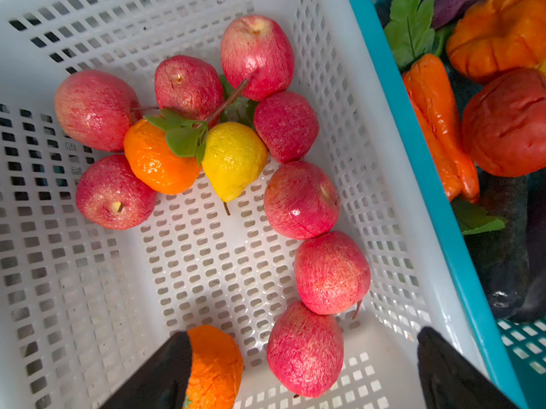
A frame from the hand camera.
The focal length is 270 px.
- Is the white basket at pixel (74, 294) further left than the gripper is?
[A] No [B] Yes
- B
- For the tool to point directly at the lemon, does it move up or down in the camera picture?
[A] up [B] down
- A
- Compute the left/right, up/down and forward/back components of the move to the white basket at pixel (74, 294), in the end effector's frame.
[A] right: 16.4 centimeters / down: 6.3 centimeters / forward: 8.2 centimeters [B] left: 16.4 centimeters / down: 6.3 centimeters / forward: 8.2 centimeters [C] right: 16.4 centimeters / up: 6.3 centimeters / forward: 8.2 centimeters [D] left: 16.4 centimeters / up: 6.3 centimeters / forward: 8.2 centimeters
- B
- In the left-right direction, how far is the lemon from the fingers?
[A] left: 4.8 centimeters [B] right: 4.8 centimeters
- A
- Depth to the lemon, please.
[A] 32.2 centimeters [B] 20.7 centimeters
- B
